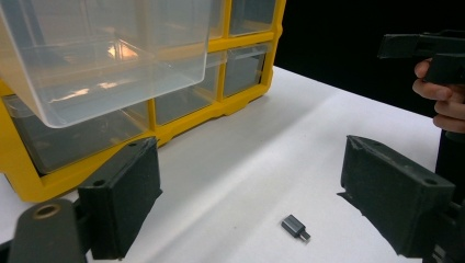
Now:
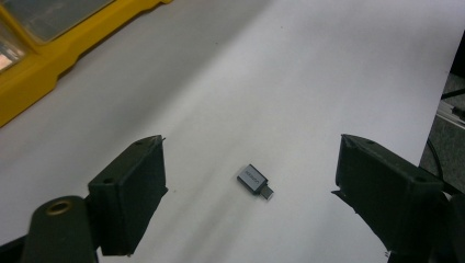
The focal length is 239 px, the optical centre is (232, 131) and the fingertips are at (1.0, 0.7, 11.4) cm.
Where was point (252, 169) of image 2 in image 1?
[292, 218]
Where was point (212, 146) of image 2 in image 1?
[261, 201]
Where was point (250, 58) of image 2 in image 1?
[284, 151]
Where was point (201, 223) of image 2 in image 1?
[255, 252]
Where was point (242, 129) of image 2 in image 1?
[283, 193]
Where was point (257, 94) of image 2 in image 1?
[291, 173]
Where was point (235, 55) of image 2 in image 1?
[274, 149]
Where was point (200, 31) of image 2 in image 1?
[249, 133]
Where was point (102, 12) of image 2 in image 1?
[192, 114]
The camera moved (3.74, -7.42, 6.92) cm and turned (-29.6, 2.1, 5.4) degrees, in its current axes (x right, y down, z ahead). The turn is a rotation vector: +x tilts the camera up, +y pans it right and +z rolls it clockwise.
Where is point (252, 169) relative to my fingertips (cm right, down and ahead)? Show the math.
Match in image 1: (292, 218)
Lens distortion: small
Without the rotation = (292, 218) rotated by (29.6, -2.1, -5.4) degrees = (282, 85)
Parallax in y = 85 - 169 = -84 px
Pixels from centre = 85 - 131 = -46 px
Depth = (focal length × move down - pixels from centre × move ahead) / parallax = (239 × (-7.42) - (-46) × 6.92) / (-84) = (-1773.38 - (-318.32)) / (-84) = -1455.06 / (-84) = 17.3 cm
Right of the camera = (x - centre x) × depth / focal length = (252 - 232) × 17.3 / 239 = 1.4 cm
Down from the camera = (y - centre y) × depth / focal length = (169 - 131) × 17.3 / 239 = 2.8 cm
Offset = (right, down, depth) - fingertips = (1.4, 2.8, 17.3) - (1.0, 0.7, 11.4) = (0.4, 2.1, 5.9) cm
If I closed now, would that point be between the fingertips? no
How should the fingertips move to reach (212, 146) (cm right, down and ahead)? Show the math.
Match in image 1: (261, 201)
Lens distortion: small
Without the rotation = (261, 201) rotated by (29.6, -2.1, -5.4) degrees = (252, 72)
Parallax in y = 72 - 146 = -74 px
Pixels from centre = 72 - 131 = -59 px
Depth = (focal length × move down - pixels from centre × move ahead) / parallax = (239 × (-7.42) - (-59) × 6.92) / (-74) = (-1773.38 - (-408.28)) / (-74) = -1365.1 / (-74) = 18.4 cm
Right of the camera = (x - centre x) × depth / focal length = (212 - 232) × 18.4 / 239 = -1.5 cm
Down from the camera = (y - centre y) × depth / focal length = (146 - 131) × 18.4 / 239 = 1.2 cm
Offset = (right, down, depth) - fingertips = (-1.5, 1.2, 18.4) - (1.0, 0.7, 11.4) = (-2.5, 0.5, 7.0) cm
If I closed now, would that point be between the fingertips? no
